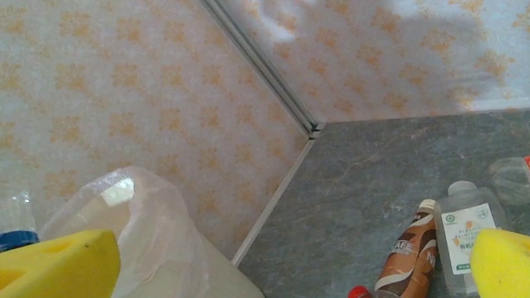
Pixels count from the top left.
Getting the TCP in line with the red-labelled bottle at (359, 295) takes nine centimetres to the right and thirty-five centimetres down.
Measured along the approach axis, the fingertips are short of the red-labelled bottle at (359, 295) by twenty-five centimetres.
